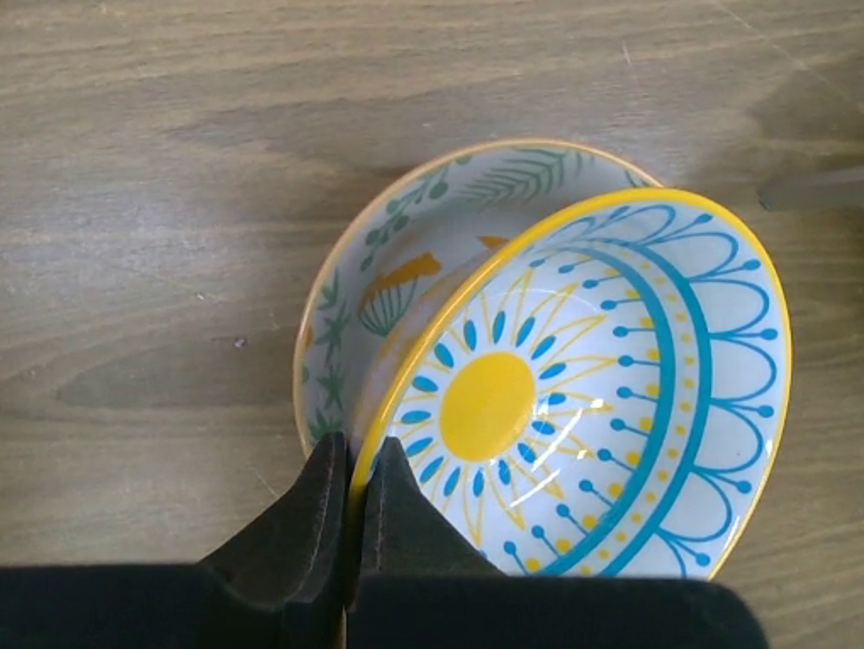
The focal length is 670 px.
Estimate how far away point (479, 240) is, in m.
0.175
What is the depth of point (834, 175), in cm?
20.2
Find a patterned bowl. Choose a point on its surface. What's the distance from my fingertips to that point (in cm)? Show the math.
Where the fingertips would meet: pixel (364, 450), depth ≈ 14.9 cm
Patterned bowl: pixel (450, 213), depth ≈ 17.2 cm
Forward = object depth − fingertip depth = 17.2 − 14.9 = 2.3 cm
Right of the fingertips ≈ 2.1 cm
Down from the fingertips ≈ -5.8 cm
Straight-line distance = √(forward² + right² + down²) = √(2.3² + 2.1² + (-5.8)²) = 6.6 cm
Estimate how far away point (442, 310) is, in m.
0.119
